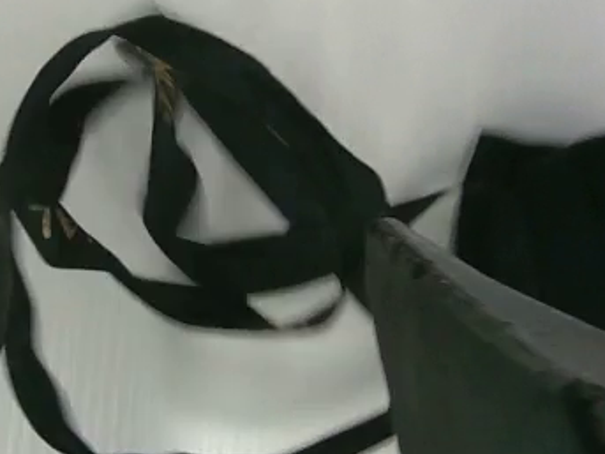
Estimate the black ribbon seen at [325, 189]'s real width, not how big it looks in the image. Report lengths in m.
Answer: 0.104 m.
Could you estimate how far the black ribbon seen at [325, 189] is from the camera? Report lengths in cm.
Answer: 30.6 cm.
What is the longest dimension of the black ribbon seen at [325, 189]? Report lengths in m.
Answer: 0.153 m.
